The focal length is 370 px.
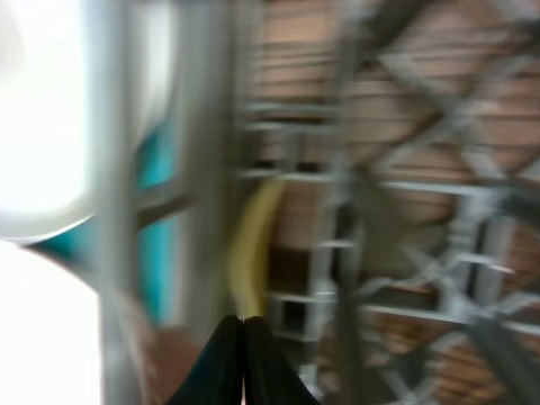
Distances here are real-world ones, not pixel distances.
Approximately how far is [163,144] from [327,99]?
0.071m

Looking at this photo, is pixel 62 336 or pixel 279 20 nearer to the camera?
pixel 279 20

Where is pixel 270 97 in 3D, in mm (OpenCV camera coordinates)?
(0, -42, 145)

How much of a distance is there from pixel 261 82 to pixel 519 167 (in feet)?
0.332

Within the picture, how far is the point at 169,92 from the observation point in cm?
15.0

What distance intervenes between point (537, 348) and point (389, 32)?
0.455 ft

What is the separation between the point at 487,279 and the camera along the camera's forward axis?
14.8 centimetres

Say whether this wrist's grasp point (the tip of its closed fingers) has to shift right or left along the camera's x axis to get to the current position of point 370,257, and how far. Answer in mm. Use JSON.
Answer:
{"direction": "right", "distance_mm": 48}

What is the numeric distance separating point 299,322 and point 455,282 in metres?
0.065

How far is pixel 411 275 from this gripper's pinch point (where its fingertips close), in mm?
88

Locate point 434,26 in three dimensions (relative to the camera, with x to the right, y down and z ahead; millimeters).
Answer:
(59, -64, 136)

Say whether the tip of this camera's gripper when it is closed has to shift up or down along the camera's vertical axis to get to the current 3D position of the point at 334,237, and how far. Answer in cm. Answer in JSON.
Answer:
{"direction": "up", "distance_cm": 2.0}

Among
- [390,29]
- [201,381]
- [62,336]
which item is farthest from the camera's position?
[62,336]

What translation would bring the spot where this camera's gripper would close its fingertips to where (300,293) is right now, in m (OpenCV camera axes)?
(0.021, 0.004, 0.063)

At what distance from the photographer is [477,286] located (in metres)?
0.149

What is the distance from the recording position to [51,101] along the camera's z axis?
16.5 cm

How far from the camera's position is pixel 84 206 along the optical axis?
0.545ft

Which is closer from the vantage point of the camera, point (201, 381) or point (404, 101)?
point (201, 381)

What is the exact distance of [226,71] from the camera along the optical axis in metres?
0.145

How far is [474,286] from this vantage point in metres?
0.149

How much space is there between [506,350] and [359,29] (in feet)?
0.405

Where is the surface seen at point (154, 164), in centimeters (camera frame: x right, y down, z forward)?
(-5.1, -1.6, 15.6)

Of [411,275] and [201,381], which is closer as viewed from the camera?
[201,381]

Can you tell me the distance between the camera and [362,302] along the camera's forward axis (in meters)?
0.155

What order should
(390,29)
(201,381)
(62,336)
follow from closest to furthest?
(201,381) < (390,29) < (62,336)

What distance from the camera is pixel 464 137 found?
14.2cm

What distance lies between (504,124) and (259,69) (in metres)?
0.094
